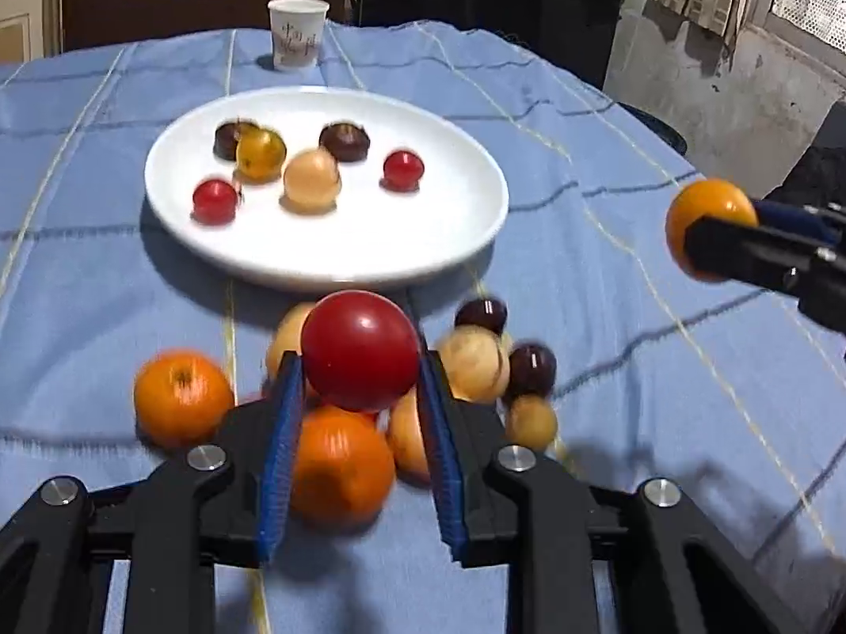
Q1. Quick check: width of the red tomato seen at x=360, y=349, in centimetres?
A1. 2.9 cm

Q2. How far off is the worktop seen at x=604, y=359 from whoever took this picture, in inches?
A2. 10.4 in

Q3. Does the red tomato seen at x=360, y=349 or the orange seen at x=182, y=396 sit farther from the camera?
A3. the orange

